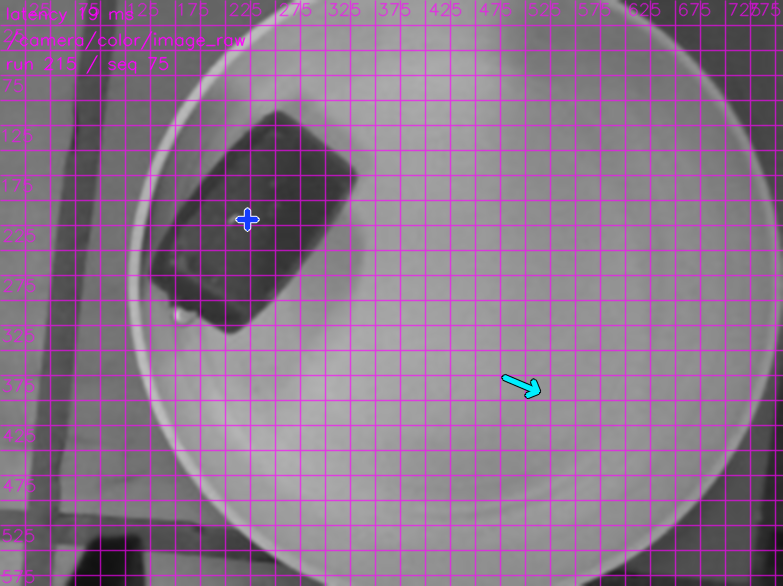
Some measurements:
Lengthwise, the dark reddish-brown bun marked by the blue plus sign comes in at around 6.3cm.
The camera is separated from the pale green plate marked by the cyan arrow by 33.2cm.
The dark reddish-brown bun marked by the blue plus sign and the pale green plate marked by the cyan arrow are 11.7cm apart.
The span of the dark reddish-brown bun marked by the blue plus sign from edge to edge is 3.6cm.
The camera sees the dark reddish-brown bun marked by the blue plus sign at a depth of 28.4cm.
